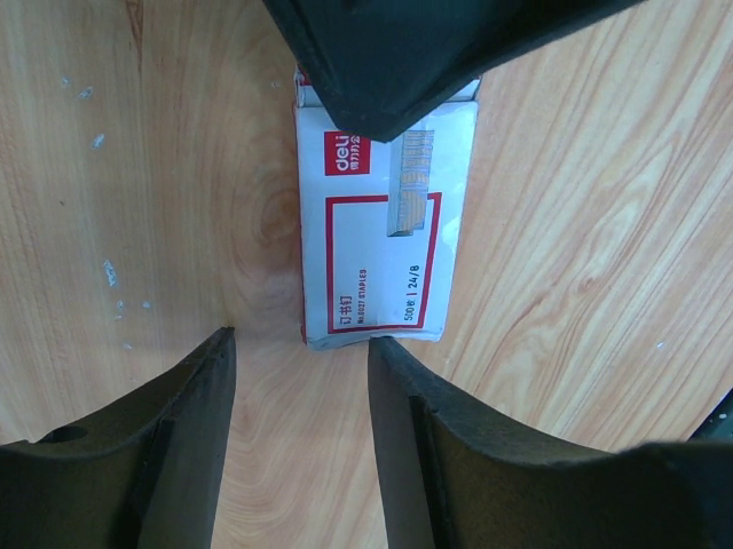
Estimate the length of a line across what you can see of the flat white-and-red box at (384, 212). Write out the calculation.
Real size ≈ 3.8 cm
Opposite edges: (301, 209), (462, 215)
Apparent size = √((462 - 301)² + (215 - 209)²) = 161 px
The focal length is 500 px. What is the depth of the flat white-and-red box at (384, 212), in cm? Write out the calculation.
Distance from the camera = focal length · real size / apparent size = 500 · 3.8 / 161 = 11.8 cm
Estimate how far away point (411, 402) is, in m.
0.09
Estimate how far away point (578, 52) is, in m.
0.11
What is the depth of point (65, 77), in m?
0.11
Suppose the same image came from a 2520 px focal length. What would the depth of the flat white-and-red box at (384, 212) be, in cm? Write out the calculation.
Distance from the camera = focal length · real size / apparent size = 2520 · 3.8 / 161 = 59.5 cm
